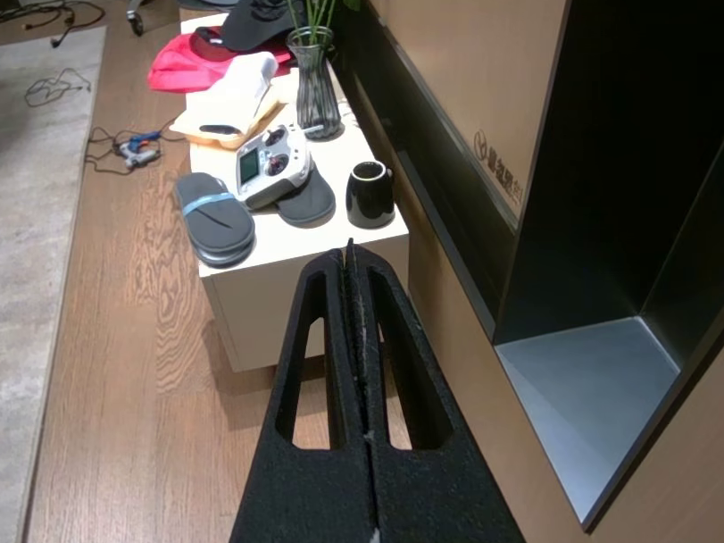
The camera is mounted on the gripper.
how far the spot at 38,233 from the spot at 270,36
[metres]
They're about 0.9 metres apart.
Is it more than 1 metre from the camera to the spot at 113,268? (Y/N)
Y
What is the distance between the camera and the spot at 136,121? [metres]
Depth: 2.1 metres.
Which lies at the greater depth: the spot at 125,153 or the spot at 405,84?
The farther one is the spot at 125,153.
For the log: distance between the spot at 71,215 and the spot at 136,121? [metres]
Looks like 0.5 metres.
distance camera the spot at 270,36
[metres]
It's roughly 1.4 metres from the lens.
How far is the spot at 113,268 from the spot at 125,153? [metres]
Around 0.6 metres.
